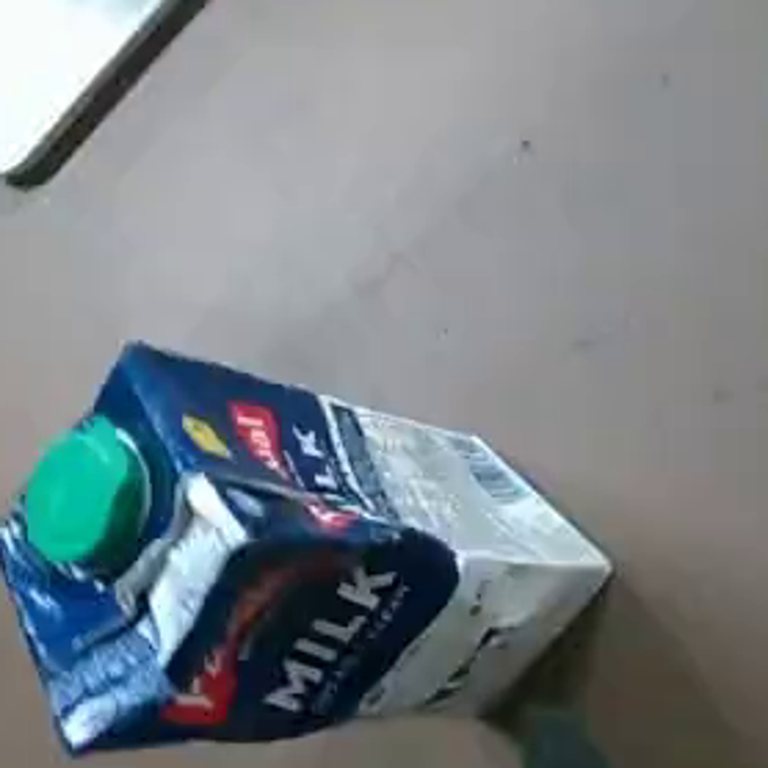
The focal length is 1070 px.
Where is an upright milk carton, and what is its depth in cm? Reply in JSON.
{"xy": [283, 576], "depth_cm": 23.0}
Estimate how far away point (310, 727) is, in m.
0.270
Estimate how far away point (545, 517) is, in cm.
36.0
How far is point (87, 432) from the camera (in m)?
0.252
